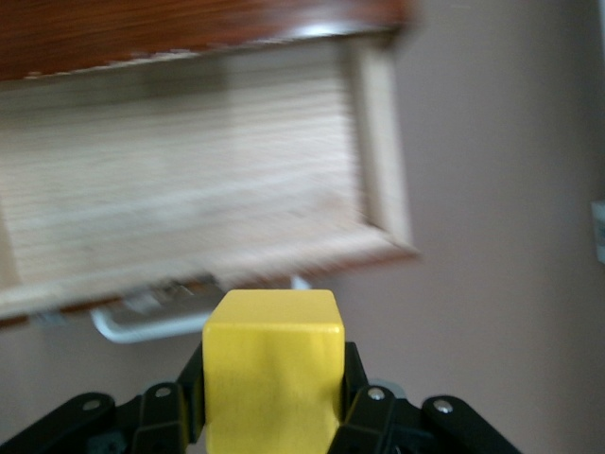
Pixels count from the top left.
<question>What's the camera depth reading for the drawer near (190, 207) (inches)? Just the number.</question>
<answer>12.7</answer>
<question>If you stretched a string from point (353, 216) straight to point (502, 26), how long would it be (inches)? Just the number.</question>
<answer>13.4</answer>
<question>Is the yellow block near (273, 364) further away from the camera than point (502, 26)? Write 1 for yes and 0 for no.</question>
<answer>0</answer>
<question>Which of point (388, 130) and point (579, 261) is the camera farther from?</question>
<answer>point (579, 261)</answer>
<question>What's the distance to point (353, 216) from the camera position (inches)? Just the number.</question>
<answer>13.3</answer>
<question>Where along the depth axis is point (336, 321), counting from the camera (inches)? Just the number.</question>
<answer>5.4</answer>
